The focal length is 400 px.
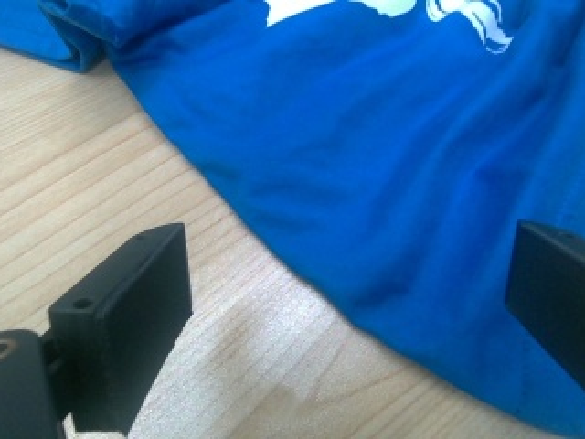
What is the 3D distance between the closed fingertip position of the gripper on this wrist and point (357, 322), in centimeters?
2.8

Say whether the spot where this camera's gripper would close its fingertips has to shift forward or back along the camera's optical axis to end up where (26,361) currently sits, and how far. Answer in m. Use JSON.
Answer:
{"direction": "back", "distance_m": 0.054}

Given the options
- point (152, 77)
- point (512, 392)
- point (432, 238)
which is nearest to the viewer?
point (512, 392)

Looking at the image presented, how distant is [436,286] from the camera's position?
125 mm

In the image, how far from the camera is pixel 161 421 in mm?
116

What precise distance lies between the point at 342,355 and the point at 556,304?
0.206ft

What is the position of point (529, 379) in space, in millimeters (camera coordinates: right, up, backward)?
(70, -47, -114)

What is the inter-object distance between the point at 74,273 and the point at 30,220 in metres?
0.030

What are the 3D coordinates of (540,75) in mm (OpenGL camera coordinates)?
(104, 60, -161)

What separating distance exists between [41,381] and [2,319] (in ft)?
0.322

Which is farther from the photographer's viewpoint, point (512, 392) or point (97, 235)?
point (97, 235)

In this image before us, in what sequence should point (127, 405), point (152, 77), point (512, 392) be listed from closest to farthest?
point (127, 405) → point (512, 392) → point (152, 77)

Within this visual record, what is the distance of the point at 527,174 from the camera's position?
0.140 m

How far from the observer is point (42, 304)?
133 mm

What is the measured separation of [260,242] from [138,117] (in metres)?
0.079

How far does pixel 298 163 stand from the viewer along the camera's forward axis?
14.9cm

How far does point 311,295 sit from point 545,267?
69mm

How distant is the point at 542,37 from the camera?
0.168 meters

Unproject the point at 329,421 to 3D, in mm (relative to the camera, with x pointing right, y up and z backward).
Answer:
(11, -58, -113)

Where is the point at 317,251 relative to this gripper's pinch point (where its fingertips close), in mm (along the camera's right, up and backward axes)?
(-6, -3, -21)

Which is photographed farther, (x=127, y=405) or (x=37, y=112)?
(x=37, y=112)

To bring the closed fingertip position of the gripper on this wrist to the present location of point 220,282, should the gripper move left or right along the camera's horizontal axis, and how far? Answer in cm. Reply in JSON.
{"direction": "left", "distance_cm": 3.8}

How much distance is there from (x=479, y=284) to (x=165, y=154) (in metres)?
0.124

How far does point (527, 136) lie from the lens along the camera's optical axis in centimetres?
14.9

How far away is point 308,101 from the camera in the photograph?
163 millimetres

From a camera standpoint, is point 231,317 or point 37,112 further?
point 37,112

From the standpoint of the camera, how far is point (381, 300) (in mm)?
125
